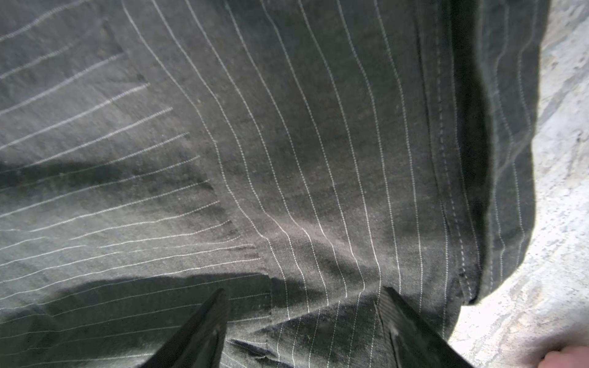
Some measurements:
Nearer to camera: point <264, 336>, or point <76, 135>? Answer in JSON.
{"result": "point <76, 135>"}
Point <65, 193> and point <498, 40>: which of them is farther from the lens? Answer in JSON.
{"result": "point <65, 193>"}
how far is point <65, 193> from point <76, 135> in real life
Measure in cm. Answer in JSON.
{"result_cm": 3.6}
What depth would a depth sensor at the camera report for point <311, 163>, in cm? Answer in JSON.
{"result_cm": 10.0}
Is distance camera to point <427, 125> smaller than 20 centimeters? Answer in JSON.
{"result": true}
